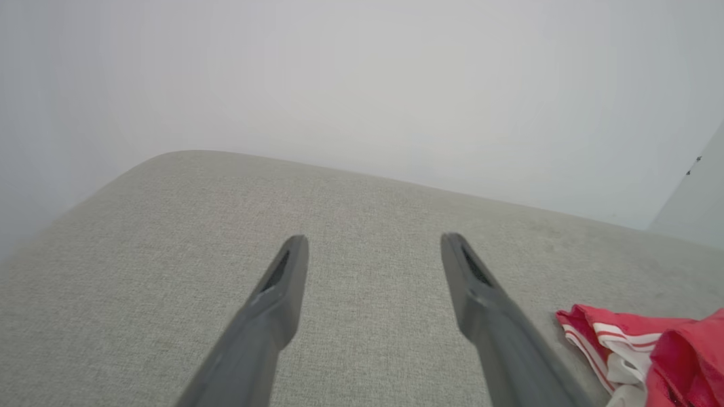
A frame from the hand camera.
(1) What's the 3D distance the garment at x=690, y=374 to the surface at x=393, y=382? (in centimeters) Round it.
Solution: 20 centimeters.
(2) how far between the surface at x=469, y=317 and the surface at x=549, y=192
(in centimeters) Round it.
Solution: 76 centimeters.
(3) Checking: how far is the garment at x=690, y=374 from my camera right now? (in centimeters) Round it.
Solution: 20 centimeters.
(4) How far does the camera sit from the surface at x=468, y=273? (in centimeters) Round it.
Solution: 8 centimeters.
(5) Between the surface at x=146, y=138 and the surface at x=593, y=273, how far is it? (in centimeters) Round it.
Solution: 80 centimeters.
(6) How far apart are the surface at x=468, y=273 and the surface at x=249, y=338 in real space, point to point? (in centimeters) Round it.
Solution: 5 centimeters.
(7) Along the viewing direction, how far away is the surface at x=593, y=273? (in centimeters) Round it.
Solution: 38 centimeters.
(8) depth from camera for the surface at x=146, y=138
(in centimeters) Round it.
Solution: 68 centimeters.
